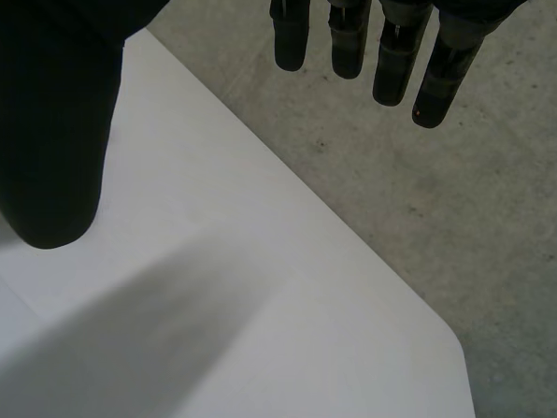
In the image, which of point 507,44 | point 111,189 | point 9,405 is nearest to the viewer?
point 9,405

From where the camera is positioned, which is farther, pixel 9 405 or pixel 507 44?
pixel 507 44

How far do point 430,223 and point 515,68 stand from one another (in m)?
0.275

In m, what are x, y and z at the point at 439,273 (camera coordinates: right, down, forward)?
(0.296, 0.119, 0.678)

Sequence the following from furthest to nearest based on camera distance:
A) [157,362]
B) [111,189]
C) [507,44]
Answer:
[507,44], [111,189], [157,362]

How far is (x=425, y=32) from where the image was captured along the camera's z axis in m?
0.586

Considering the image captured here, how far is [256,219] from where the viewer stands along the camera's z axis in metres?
0.489

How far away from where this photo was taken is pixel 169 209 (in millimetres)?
387

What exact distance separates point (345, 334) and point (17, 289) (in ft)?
1.096

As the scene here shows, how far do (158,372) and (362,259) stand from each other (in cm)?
44.6

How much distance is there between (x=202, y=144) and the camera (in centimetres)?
54.5

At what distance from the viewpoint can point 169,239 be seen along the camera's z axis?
35.3 centimetres

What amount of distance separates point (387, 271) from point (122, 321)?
518mm

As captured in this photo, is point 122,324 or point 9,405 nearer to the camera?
point 9,405

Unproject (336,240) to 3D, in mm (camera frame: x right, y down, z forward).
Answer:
(98, 53, 623)

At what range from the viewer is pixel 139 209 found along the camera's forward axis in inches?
13.99

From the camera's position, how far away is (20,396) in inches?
7.64

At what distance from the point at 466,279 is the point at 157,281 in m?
0.570

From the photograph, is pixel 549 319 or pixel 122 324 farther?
pixel 549 319

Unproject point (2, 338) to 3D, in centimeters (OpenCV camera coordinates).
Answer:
(-15.8, 7.5, 20.7)

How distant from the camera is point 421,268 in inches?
27.04

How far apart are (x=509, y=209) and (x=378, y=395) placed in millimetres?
403

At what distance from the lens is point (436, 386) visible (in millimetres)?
497
